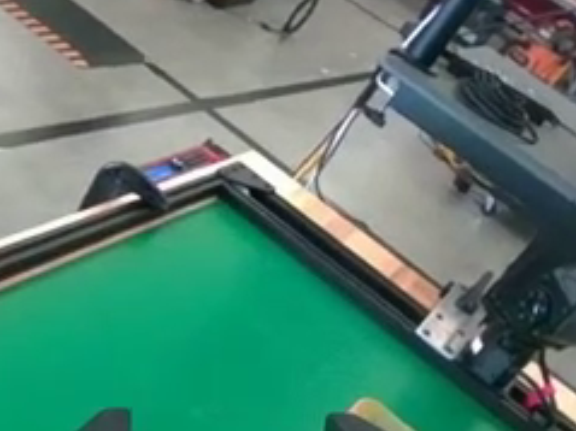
Which is nearer to the camera, would you say: the spot at pixel (343, 379) or the spot at pixel (449, 92)?
Answer:
The nearer one is the spot at pixel (343, 379).
Does the spot at pixel (222, 191) fall at a range of less than 50 centimeters from the camera?
Answer:
Nope.
What is the distance between the camera and the spot at pixel (75, 157)?
Answer:
Looks like 253.1 centimeters.
